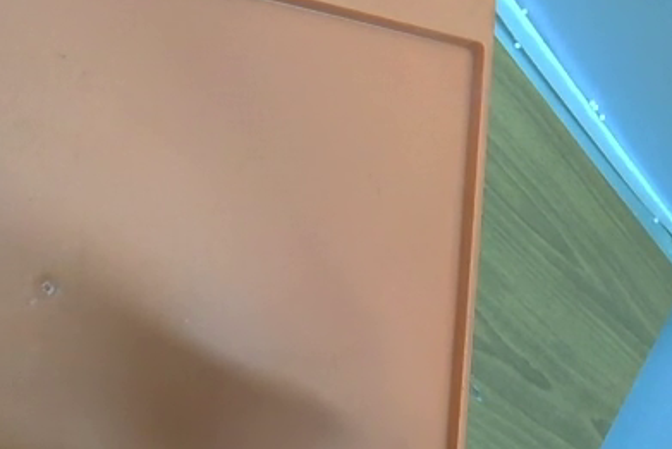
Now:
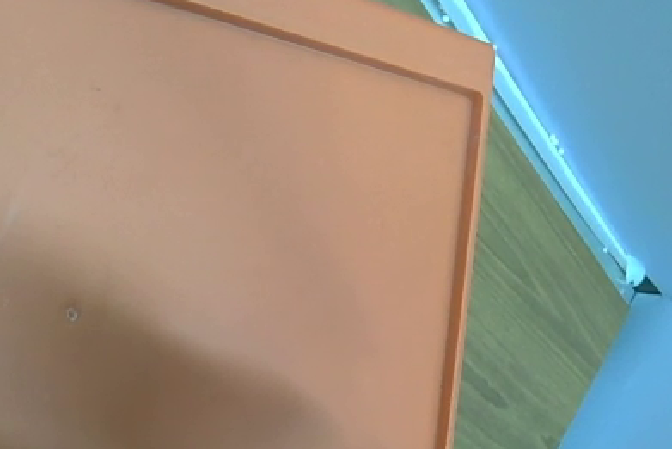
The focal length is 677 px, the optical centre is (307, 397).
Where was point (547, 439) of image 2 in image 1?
[597, 421]
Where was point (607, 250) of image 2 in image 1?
[658, 220]
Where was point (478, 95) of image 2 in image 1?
[479, 47]
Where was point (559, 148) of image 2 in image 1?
[600, 114]
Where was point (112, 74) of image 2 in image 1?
[78, 41]
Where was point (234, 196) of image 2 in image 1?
[215, 163]
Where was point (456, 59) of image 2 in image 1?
[453, 8]
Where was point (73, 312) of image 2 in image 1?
[49, 286]
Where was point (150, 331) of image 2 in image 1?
[131, 304]
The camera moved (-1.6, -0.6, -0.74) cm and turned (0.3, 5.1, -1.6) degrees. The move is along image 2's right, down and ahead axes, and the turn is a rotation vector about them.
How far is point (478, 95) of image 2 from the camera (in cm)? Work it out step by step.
In image 1: (479, 47)
Lens distortion: small
Without the rotation = (479, 47) rotated by (-0.3, -5.1, 1.6) degrees = (425, 62)
Shift in x = 425 - 478 = -53 px
Pixels from centre = 425 - 307 = 118 px
Depth = (focal length · move right - pixels from centre · move ahead) / shift = (677 · (-1.6) - 118 · (-0.74)) / (-53) = (-1083.2 - (-87.32)) / (-53) = -995.88 / (-53) = 18.8 cm
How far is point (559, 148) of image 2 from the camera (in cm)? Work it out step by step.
In image 1: (600, 114)
Lens distortion: small
Without the rotation = (600, 114) rotated by (-0.3, -5.1, 1.6) degrees = (538, 135)
Shift in x = 538 - 559 = -21 px
Pixels from centre = 538 - 307 = 231 px
Depth = (focal length · move right - pixels from centre · move ahead) / shift = (677 · (-1.6) - 231 · (-0.74)) / (-21) = (-1083.2 - (-170.94)) / (-21) = -912.26 / (-21) = 43.4 cm
